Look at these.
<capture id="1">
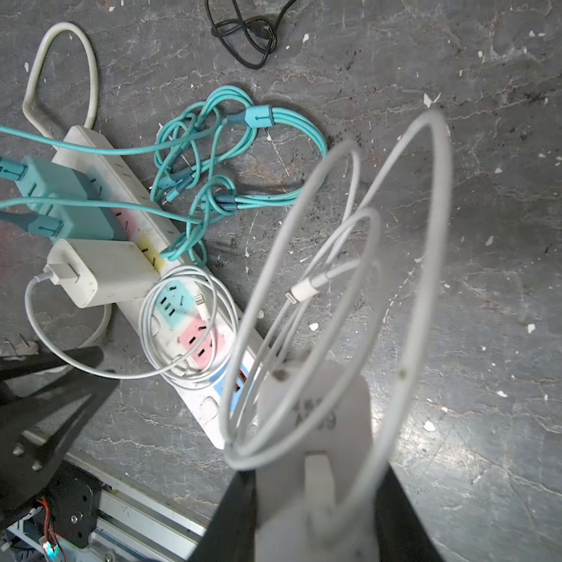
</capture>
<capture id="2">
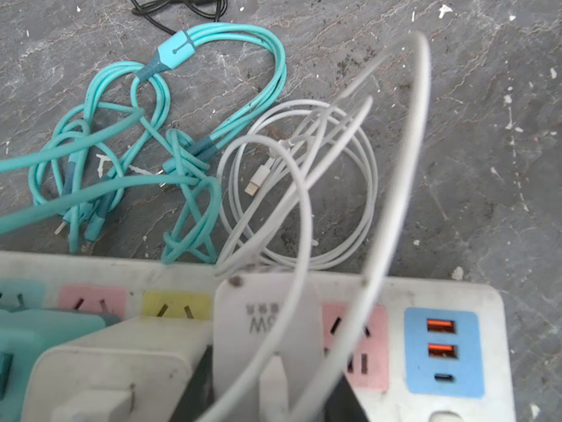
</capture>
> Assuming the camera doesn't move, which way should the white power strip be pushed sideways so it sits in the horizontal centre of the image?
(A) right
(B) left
B
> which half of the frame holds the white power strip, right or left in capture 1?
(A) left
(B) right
A
